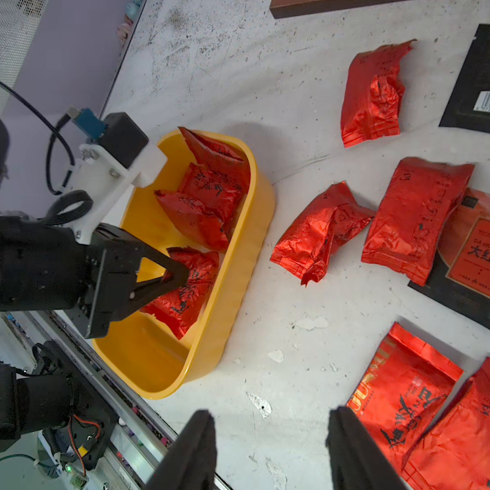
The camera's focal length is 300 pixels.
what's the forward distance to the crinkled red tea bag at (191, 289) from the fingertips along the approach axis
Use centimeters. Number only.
20.1

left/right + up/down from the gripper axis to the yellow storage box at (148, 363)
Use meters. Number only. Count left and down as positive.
[0.135, 0.158]

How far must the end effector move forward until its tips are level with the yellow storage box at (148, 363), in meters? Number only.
0.180

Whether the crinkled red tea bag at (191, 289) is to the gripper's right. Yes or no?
No.

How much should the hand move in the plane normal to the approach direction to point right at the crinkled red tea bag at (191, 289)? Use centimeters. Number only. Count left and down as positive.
[8.3, 8.2]

